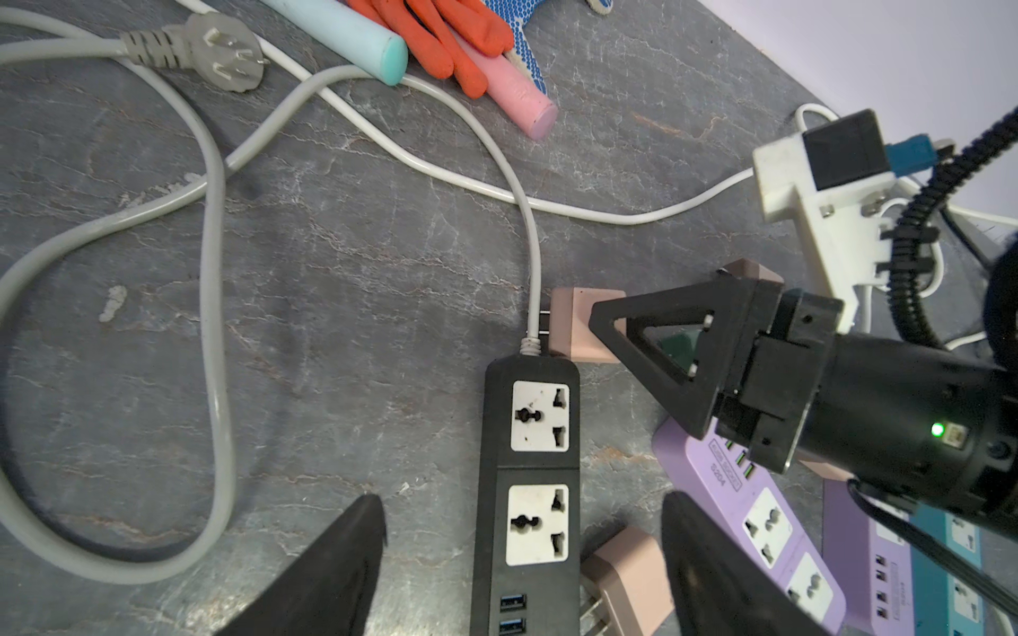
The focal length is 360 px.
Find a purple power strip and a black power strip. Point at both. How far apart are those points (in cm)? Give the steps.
Purple power strip: pixel (708, 469), depth ≈ 22.8 cm
Black power strip: pixel (528, 539), depth ≈ 18.1 cm
Offset across the image ≈ 11.7 cm
Depth offset = 22.8 − 18.1 = 4.7 cm
Total distance = √(offset across the image² + depth offset²) = √(11.7² + 4.7²) = 12.6 cm
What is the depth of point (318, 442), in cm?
18.6
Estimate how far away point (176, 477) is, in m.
0.165
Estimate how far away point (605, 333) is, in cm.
19.8
